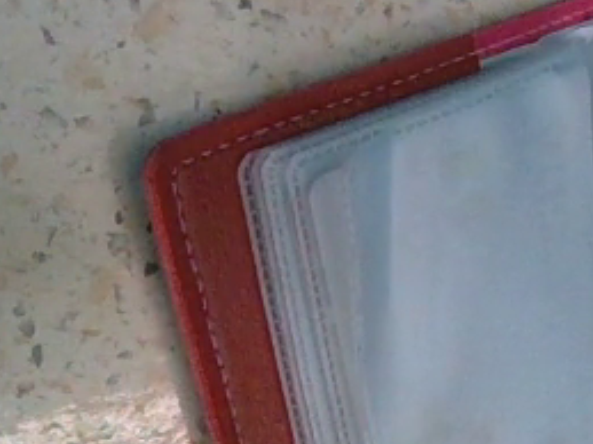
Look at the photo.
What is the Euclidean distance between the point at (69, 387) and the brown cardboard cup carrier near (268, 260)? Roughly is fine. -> I don't see the brown cardboard cup carrier anywhere in the frame.
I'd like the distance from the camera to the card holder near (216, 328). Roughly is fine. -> 12cm, roughly.
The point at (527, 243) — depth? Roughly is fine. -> Its depth is about 15cm.
